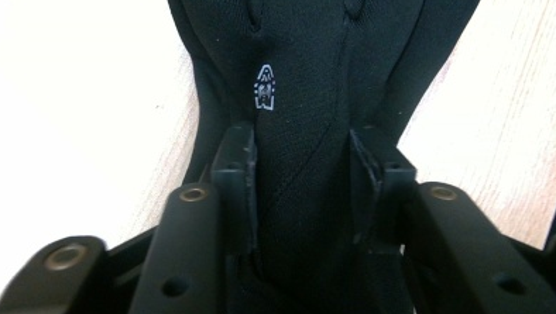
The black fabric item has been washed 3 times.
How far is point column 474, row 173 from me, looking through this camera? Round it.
12 cm
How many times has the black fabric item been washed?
The black fabric item has been washed 3 times.
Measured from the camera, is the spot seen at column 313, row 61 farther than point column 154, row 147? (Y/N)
N
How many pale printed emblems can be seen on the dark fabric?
One
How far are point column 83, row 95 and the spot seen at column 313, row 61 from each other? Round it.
9 cm
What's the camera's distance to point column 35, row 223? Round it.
11 cm
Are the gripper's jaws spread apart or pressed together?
Spread apart
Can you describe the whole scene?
A black fabric item with a small pale printed emblem lies on a light surface with a wood-like grain. The dark jaws of a gripper reach in from the bottom of the view, on either side of the fabric. The left part of the background is very bright.
